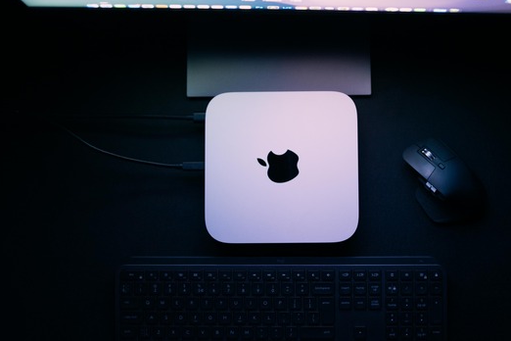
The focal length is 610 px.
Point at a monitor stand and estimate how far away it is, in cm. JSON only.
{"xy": [277, 53], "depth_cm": 79.1}
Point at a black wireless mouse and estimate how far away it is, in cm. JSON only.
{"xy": [444, 182], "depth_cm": 75.2}
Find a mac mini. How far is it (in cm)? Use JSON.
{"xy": [281, 168], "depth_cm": 76.8}
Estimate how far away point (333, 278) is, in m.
0.736
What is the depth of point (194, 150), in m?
0.792
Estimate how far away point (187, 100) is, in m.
0.797
